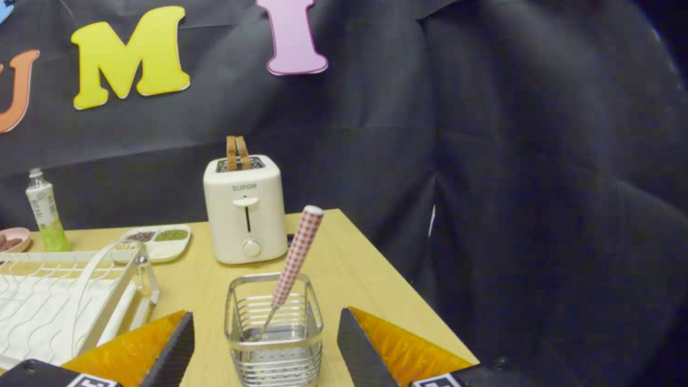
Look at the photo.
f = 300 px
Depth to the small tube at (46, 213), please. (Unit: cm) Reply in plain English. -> The camera is separated from the small tube at (46, 213) by 35.9 cm.
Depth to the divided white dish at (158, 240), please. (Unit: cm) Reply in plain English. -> The camera is separated from the divided white dish at (158, 240) by 49.0 cm.
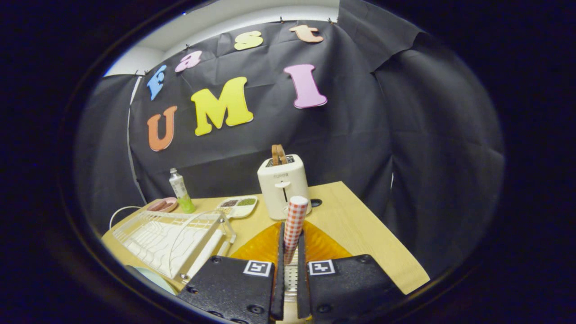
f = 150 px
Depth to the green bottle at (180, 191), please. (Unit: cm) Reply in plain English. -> The camera is separated from the green bottle at (180, 191) by 43.3 cm.
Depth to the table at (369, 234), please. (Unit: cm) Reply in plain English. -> The camera is separated from the table at (369, 234) by 23.2 cm.
